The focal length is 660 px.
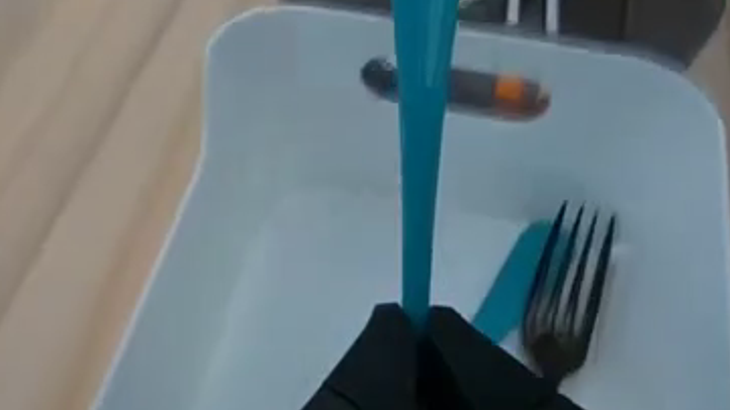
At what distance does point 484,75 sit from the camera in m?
0.194

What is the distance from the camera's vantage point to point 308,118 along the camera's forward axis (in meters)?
0.222

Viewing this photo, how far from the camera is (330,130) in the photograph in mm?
228

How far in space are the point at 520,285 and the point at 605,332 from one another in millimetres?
31

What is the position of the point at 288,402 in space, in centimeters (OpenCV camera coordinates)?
(-2.3, 6.1, 19.8)

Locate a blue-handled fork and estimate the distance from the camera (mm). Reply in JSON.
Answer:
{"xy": [565, 275], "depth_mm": 212}

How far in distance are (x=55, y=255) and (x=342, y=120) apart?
0.112 m

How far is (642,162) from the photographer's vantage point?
0.643 ft

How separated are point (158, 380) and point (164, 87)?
0.141 meters

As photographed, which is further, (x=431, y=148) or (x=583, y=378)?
(x=583, y=378)

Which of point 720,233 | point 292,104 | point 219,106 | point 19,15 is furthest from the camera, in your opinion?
point 19,15

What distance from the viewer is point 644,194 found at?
0.200m

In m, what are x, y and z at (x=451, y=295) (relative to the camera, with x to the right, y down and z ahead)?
(0.029, 0.030, 0.217)

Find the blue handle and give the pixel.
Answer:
(417, 205)

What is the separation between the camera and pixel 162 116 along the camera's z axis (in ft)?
0.867

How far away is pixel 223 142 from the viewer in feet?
0.637

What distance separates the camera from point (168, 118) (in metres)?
0.264

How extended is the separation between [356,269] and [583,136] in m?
0.085

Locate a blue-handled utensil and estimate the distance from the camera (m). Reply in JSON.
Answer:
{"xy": [423, 43], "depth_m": 0.098}

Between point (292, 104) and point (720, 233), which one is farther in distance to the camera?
point (292, 104)
